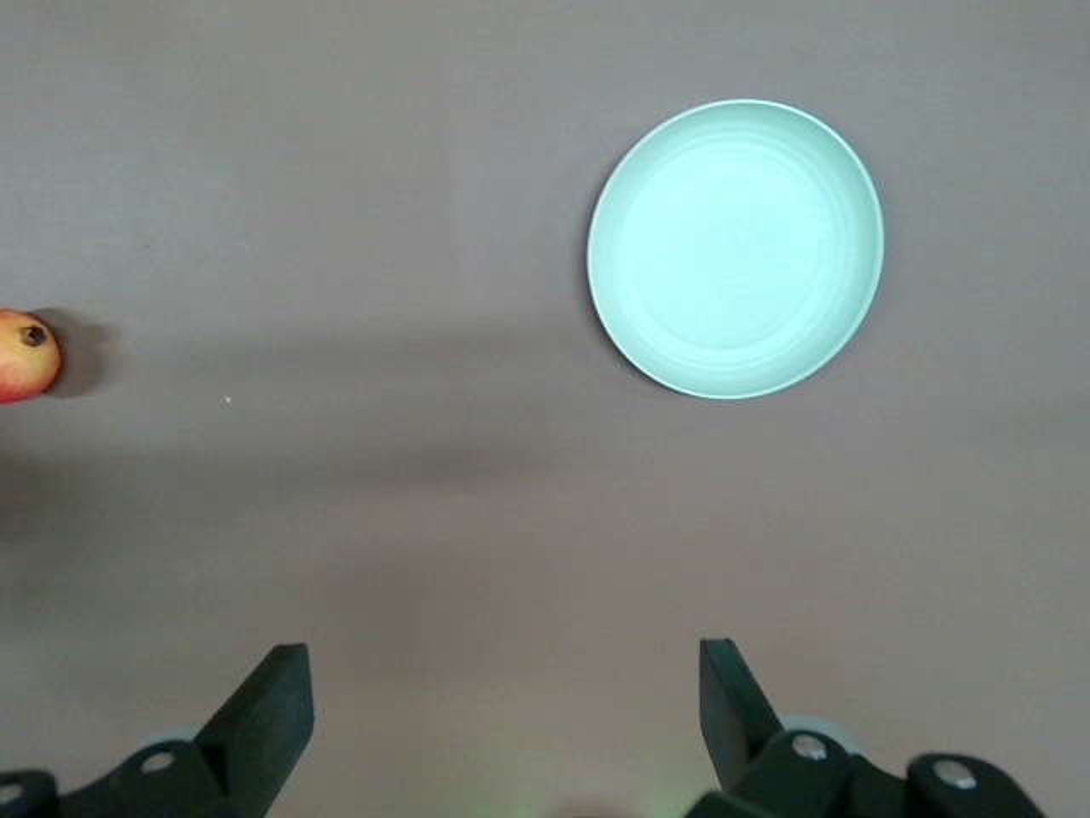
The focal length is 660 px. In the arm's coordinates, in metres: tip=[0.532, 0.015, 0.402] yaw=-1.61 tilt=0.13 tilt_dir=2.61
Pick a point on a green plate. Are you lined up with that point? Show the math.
Green plate: pixel (736, 242)
Going straight down, the gripper lands at: (560, 373)
Gap right in the image ≈ 0.141 m
Gap up in the image ≈ 0.106 m
Image right, in the arm's axes = (cos(yaw), sin(yaw)) = (cos(-1.61), sin(-1.61)) = (-0.039, -0.999)
Image up, in the arm's axes = (-sin(yaw), cos(yaw)) = (0.999, -0.039)
Move = gap right · image right + gap up · image up = 0.141 · (-0.039, -0.999) + 0.106 · (0.999, -0.039) = (0.100, -0.145) m
Target = tip + move = (0.532, 0.015) + (0.100, -0.145) = (0.632, -0.130) m
Length of the move = √(0.100² + (-0.145)²) = 0.176 m
Lined up (within 0.02 m)? 0.176 ≥ 0.02, so no
